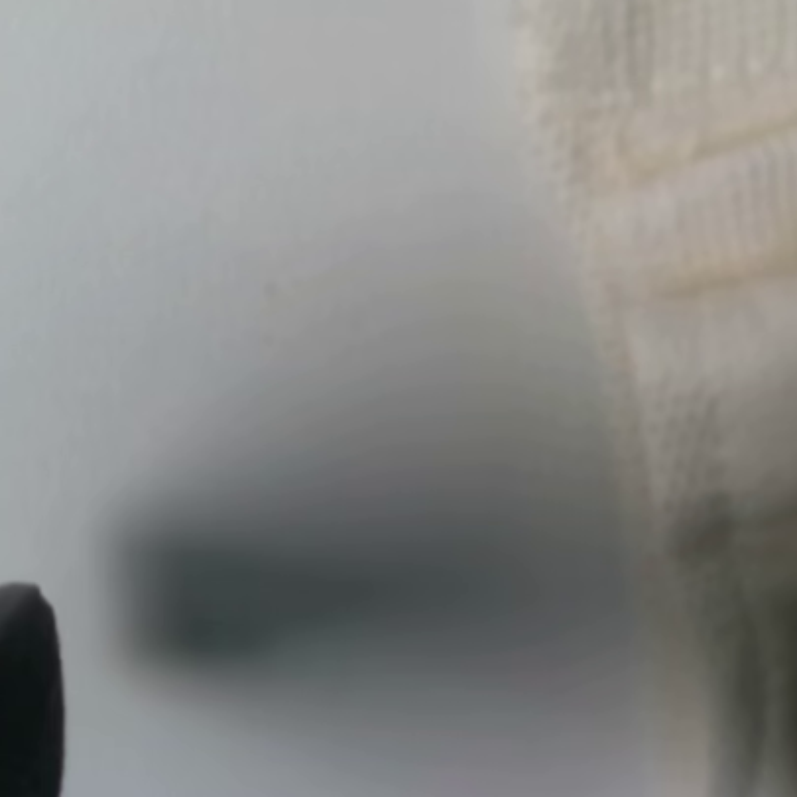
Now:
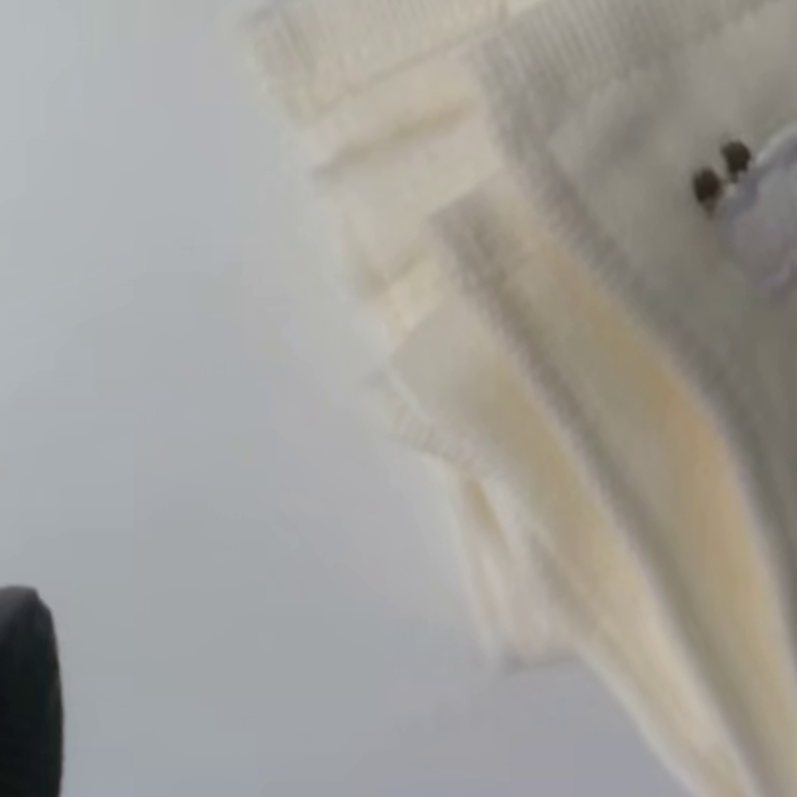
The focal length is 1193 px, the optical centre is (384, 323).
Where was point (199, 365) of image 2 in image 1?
[78, 488]
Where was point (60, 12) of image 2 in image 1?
out of view
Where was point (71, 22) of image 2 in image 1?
out of view
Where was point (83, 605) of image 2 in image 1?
out of view
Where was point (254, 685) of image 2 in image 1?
out of view
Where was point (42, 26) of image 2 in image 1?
out of view
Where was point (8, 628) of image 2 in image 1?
on the gripper
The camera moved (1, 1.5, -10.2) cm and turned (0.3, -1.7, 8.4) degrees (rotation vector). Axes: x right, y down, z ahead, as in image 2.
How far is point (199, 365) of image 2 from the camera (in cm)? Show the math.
In image 1: (78, 488)
Lens distortion: small
With the camera's turn undone = (78, 488) rotated by (-0.3, 1.7, -8.4) degrees = (143, 533)
Disparity in y = 533 − 365 = 168 px
Pixels from centre = 533 − 323 = 210 px
Depth = (focal length × move down − pixels from centre × move ahead) / disparity = (1193 × 1.5 − 210 × (-10.2)) / 168 = (1789.5 − (-2142)) / 168 = 3931.5 / 168 = 23.4 cm
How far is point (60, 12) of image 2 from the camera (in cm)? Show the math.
In image 1: out of view, so can't triangulate
Depth ≈ 20.5 cm
